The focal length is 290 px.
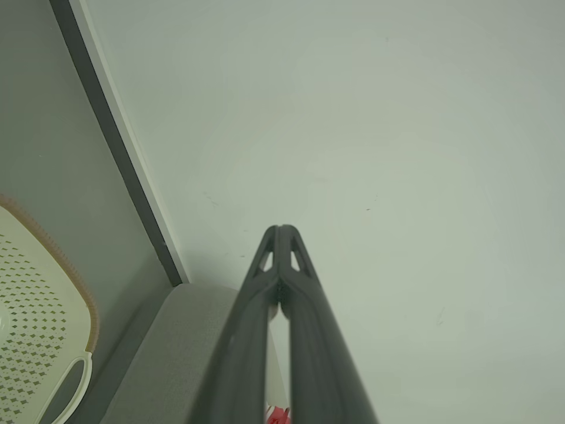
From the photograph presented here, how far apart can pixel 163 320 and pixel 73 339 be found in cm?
25.3

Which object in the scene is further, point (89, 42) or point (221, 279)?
point (221, 279)

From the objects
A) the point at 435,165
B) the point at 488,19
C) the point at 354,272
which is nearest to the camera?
the point at 488,19

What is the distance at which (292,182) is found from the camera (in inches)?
25.62

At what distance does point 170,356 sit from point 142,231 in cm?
35.2

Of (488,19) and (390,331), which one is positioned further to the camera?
(390,331)

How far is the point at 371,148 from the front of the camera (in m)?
0.603

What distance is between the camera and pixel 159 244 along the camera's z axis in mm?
757

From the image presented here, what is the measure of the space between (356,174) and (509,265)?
0.438 meters

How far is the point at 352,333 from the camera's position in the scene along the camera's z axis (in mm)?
868

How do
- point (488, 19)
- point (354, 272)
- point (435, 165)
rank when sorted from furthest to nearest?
1. point (354, 272)
2. point (435, 165)
3. point (488, 19)

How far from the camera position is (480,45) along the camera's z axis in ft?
1.632

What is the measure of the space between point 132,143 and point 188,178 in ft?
0.455

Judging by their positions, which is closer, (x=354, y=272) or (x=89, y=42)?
(x=89, y=42)

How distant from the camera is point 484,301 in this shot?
0.733 meters

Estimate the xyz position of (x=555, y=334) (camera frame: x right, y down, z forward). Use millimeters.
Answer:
(761, 340, 752)

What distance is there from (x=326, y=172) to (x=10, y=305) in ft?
1.946

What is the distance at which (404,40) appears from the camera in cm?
50.5

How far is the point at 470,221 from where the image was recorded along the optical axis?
2.171 ft

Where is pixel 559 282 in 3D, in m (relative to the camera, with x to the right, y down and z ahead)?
(0.683, 0.172, 0.674)

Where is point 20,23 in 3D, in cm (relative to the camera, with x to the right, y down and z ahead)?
(-45.5, -33.0, 47.5)

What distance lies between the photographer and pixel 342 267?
0.761 metres

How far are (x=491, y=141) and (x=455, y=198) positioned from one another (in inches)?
5.33
